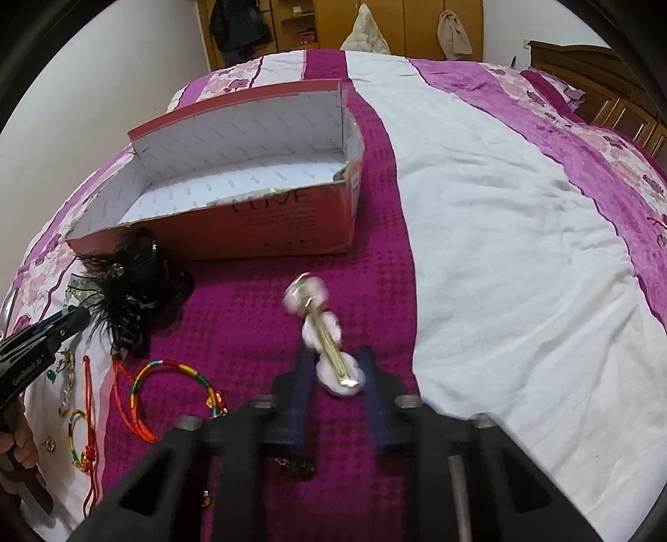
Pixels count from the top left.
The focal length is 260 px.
Q1. Where along the depth axis is the surface at column 238, row 212, counting from the camera in inches?
A1. 5.0

Q2. Where along the depth axis is the surface at column 545, row 237, counting from the camera in inches?
A2. 5.9

Q3. Where along the depth axis is the surface at column 404, row 313, counting from the camera in inches?
A3. 4.9

Q4. Where along the depth axis is the surface at column 344, row 478, counting from the camera in inches?
A4. 3.3

Q5. Where along the depth axis is the surface at column 496, row 273, counting from the camera in inches?
A5. 5.3

Q6. Where along the depth axis is the surface at column 355, row 245, counting from the camera in inches?
A6. 6.3

